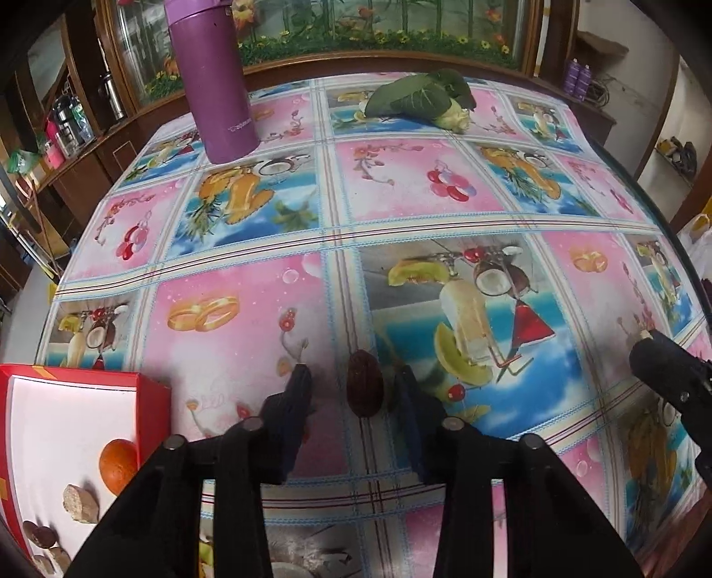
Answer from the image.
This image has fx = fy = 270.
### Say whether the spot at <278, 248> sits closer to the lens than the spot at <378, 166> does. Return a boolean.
True

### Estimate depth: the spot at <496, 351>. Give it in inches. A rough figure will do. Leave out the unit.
5

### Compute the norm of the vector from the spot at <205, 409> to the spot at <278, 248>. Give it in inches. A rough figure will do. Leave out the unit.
4

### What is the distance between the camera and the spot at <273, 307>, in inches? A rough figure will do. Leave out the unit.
6

